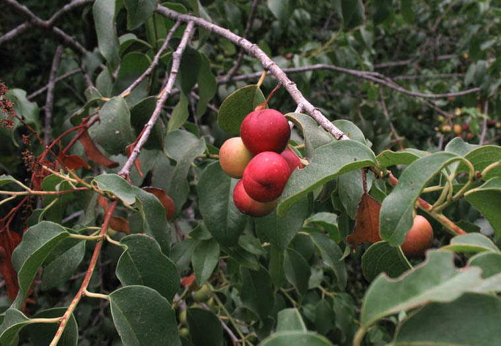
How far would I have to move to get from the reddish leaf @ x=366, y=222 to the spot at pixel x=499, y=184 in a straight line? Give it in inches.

2.0 inches.

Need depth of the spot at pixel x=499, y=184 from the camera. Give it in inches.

7.4 inches.

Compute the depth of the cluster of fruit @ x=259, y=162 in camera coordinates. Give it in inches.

7.8 inches.

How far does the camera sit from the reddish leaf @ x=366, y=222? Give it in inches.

8.3 inches.

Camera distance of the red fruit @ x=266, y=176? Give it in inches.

7.7 inches.

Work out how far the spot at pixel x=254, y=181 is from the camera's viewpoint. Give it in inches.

7.8 inches.

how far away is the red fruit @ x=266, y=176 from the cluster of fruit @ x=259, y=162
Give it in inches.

0.3 inches.

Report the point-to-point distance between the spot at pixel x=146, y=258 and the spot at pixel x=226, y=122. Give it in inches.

2.9 inches.

